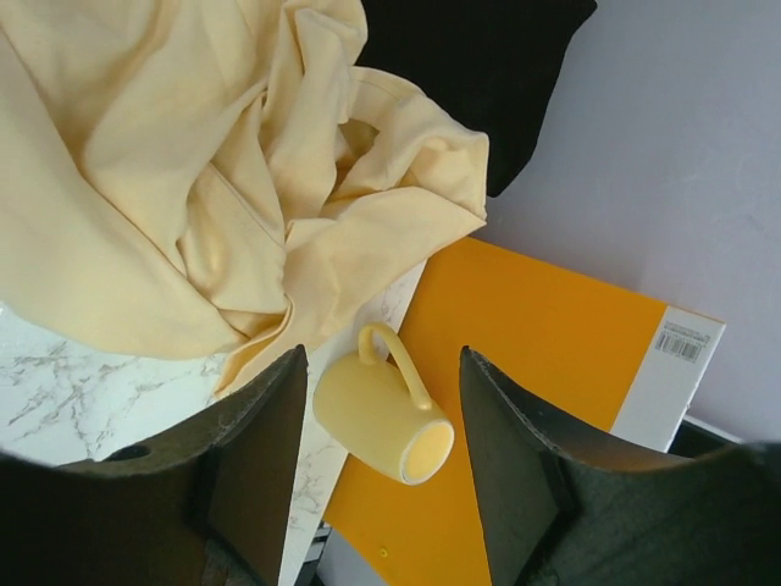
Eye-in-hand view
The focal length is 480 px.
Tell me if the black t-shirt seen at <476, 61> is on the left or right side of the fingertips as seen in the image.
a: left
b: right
b
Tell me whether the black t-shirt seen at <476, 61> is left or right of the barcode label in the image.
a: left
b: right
a
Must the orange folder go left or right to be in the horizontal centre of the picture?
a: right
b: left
b
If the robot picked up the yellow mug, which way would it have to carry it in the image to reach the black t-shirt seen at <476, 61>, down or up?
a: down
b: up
b
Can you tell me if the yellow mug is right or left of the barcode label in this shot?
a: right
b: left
b
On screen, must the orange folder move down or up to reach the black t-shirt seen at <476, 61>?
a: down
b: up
b
